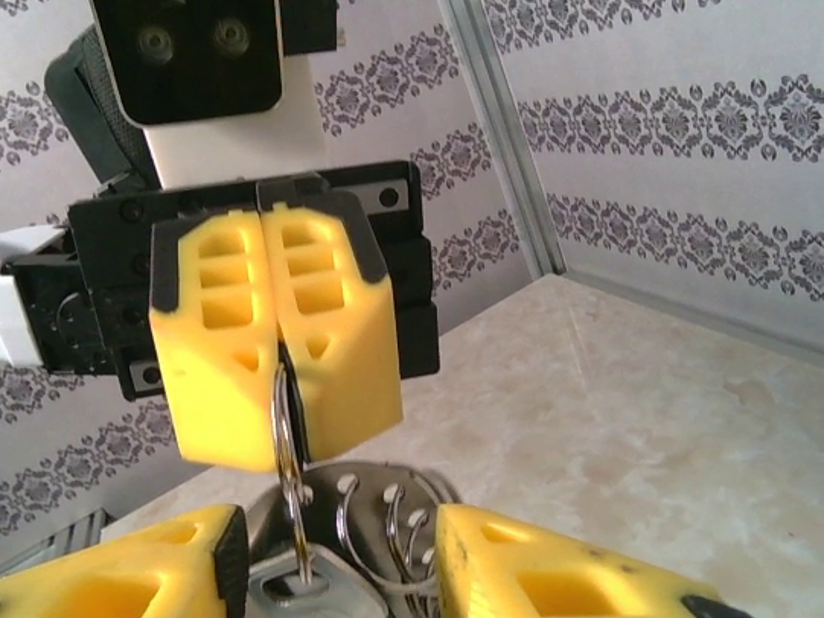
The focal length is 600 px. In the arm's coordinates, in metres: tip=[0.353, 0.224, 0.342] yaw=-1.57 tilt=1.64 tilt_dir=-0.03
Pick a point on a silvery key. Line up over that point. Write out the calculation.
Silvery key: at (308, 603)
Where the gripper would land: (366, 580)
Gap right in the picture ≈ -0.010 m
Gap up in the picture ≈ -0.001 m
Picture right, in the arm's axes = (cos(yaw), sin(yaw)) = (cos(-1.57), sin(-1.57)) = (0.001, -1.000)
Picture up, in the arm's axes = (-sin(yaw), cos(yaw)) = (1.000, 0.001)
Move = gap right × picture right + gap up × picture up = -0.010 × (0.001, -1.000) + (-0.001) × (1.000, 0.001) = (-0.001, 0.010) m
New position = tip + move = (0.353, 0.224) + (-0.001, 0.010) = (0.352, 0.234) m
Length of the move = √((-0.001)² + 0.010²) = 0.010 m
Lined up already (within 0.02 m)? 0.010 < 0.02, so yes
